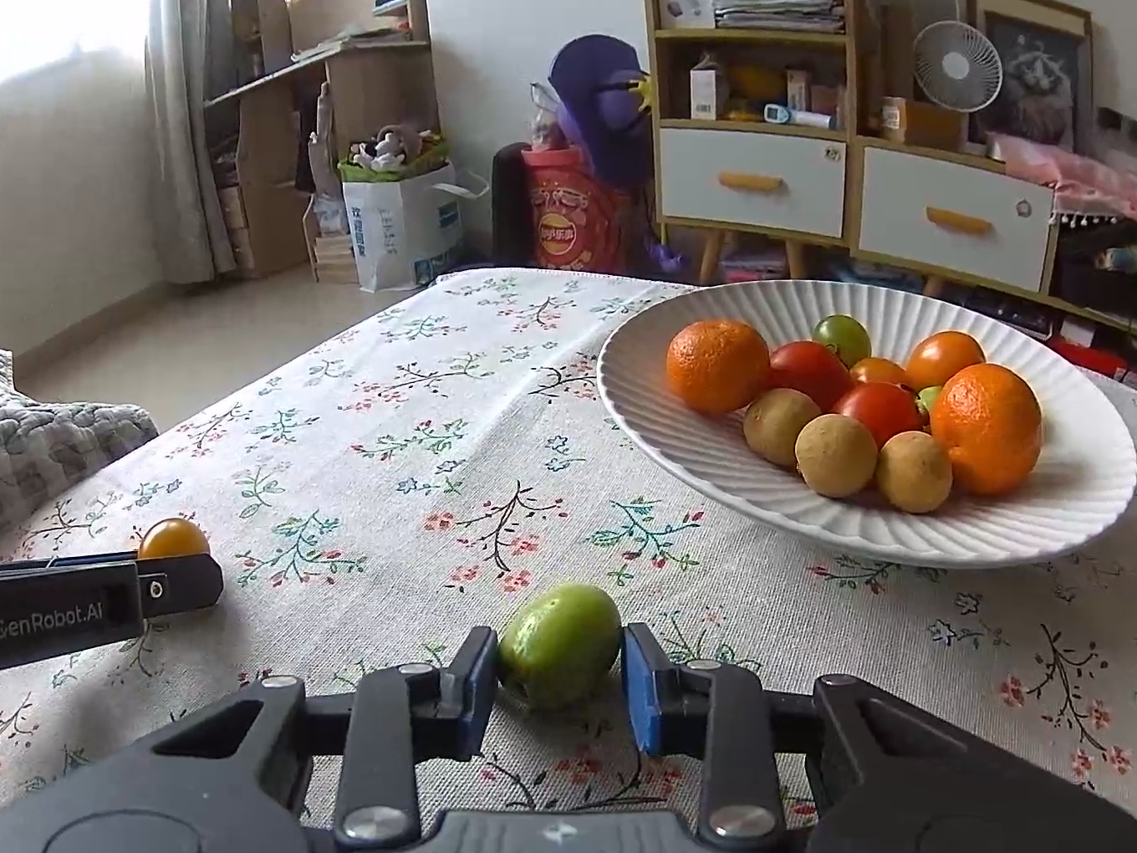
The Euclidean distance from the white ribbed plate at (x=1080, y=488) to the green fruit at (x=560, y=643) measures 171 millimetres.
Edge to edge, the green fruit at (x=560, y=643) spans 31 millimetres.
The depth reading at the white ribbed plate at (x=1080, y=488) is 147 millimetres.
